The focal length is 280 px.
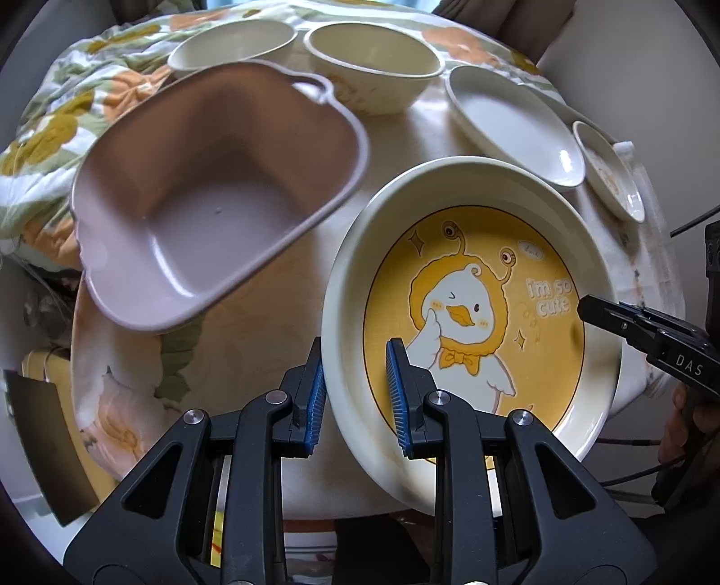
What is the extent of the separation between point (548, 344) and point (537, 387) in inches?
1.10

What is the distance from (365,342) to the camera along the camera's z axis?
121mm

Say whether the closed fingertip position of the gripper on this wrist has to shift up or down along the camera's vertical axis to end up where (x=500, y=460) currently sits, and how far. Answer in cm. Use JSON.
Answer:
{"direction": "down", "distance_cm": 2.0}

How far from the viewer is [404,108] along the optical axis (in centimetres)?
19.5

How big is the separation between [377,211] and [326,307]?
0.048 meters

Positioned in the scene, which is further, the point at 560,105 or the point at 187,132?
the point at 560,105

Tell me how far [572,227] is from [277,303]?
0.195m

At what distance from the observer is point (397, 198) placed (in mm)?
126

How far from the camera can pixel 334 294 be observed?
105mm

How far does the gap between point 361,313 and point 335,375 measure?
3.7cm

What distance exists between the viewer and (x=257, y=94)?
5.49 inches

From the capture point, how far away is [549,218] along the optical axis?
0.504 ft

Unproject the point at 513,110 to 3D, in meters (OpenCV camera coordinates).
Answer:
(0.188, -0.204, 0.257)

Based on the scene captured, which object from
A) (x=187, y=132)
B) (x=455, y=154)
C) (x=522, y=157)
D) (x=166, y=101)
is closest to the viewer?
(x=166, y=101)

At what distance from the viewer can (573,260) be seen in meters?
0.153

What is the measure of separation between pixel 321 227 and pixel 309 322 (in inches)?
2.18

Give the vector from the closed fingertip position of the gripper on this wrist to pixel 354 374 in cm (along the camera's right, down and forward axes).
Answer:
(-0.2, 0.6, -2.2)

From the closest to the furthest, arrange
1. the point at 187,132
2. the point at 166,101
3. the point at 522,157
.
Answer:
the point at 166,101
the point at 187,132
the point at 522,157

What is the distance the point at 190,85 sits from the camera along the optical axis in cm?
11.8

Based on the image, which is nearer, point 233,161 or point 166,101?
point 166,101

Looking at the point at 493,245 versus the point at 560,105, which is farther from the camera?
the point at 560,105

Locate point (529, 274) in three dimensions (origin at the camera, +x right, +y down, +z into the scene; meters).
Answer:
(0.107, -0.001, 0.152)

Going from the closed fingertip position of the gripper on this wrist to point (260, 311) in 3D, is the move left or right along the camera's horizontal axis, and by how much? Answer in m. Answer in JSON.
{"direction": "left", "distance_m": 0.052}

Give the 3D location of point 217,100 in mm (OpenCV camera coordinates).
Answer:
(-93, -115, 137)

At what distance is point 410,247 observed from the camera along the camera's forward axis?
0.463 ft

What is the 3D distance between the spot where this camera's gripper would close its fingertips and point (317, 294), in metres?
0.037

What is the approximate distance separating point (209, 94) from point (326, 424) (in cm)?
20.8
